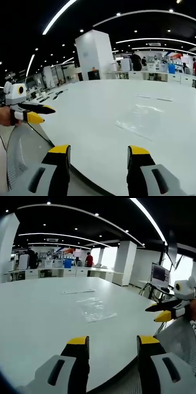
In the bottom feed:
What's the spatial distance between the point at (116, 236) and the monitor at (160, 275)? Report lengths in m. 4.24 m
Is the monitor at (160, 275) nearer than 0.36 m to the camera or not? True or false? false
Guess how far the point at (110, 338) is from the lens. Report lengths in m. 0.29 m
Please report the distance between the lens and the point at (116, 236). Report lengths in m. 3.78 m
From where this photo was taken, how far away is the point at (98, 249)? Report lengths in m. 5.94 m
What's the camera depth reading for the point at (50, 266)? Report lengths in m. 2.09 m
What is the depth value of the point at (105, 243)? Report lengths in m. 5.11 m
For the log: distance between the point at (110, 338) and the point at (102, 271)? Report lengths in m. 2.91 m
